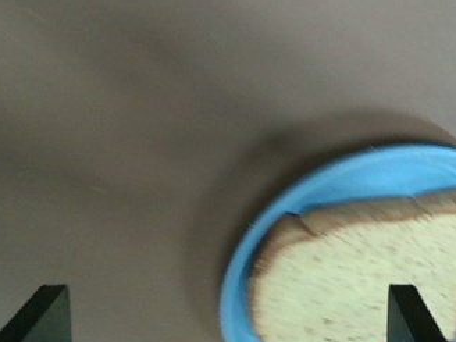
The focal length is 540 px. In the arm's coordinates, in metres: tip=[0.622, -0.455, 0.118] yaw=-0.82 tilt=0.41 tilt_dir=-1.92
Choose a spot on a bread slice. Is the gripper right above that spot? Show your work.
Bread slice: pixel (326, 263)
Spot straight below the gripper: (196, 113)
Gap right in the image ≈ 0.062 m
Gap up in the image ≈ -0.086 m
Image right, in the arm's axes = (cos(yaw), sin(yaw)) = (cos(-0.82), sin(-0.82)) = (0.682, -0.731)
Image up, in the arm's axes = (-sin(yaw), cos(yaw)) = (0.731, 0.682)
Move = gap right × image right + gap up × image up = 0.062 × (0.682, -0.731) + (-0.086) × (0.731, 0.682) = (-0.021, -0.104) m
Goal = tip + move = (0.622, -0.455) + (-0.021, -0.104) = (0.601, -0.559) m
Distance to move = √((-0.021)² + (-0.104)²) = 0.106 m
Lined up (within 0.02 m)? 0.106 ≥ 0.02, so no
